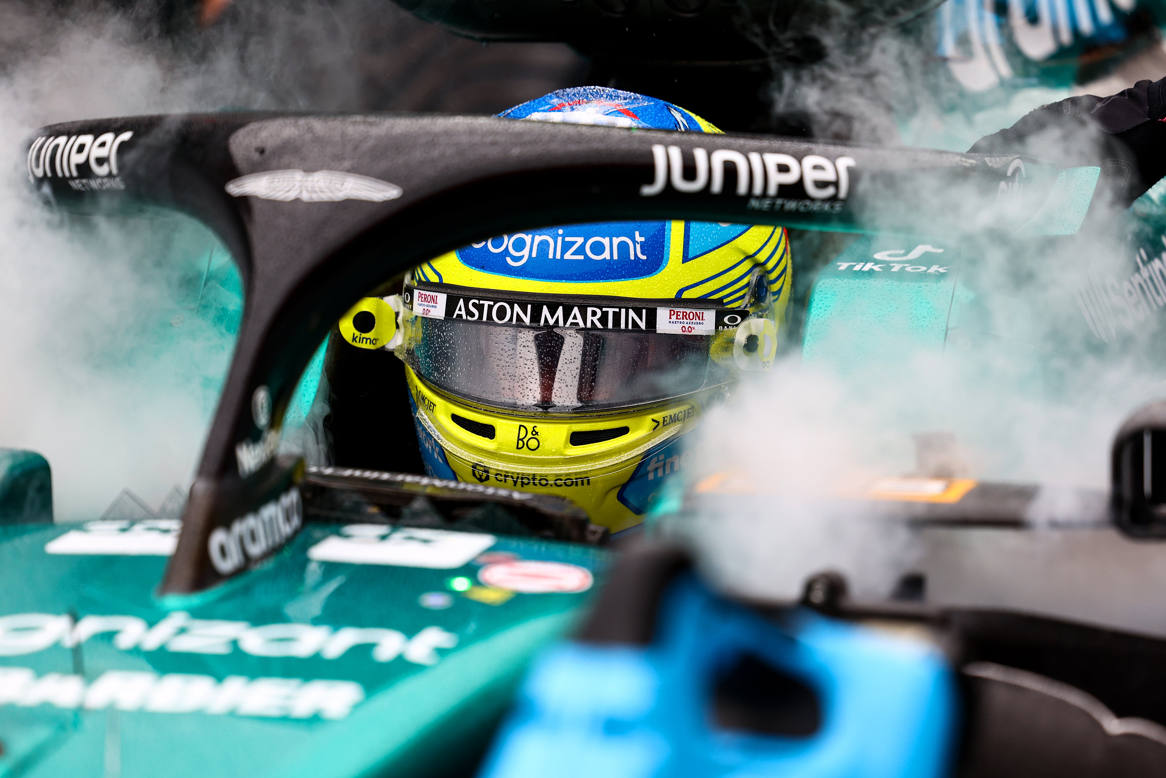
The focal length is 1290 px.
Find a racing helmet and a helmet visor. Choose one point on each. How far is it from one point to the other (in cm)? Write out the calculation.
Racing helmet: at (589, 340), depth ~ 88.7 cm
Helmet visor: at (562, 349), depth ~ 89.0 cm
Gap across the image ~ 1.9 cm
Depth gap = 89.0 - 88.7 = 0.3 cm
Straight-line distance = sqrt(gap across the image**2 + depth gap**2) = sqrt(1.9**2 + 0.3**2) = 1.9 cm
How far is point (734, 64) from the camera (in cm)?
120.4
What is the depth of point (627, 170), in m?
0.57
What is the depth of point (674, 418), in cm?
91.5
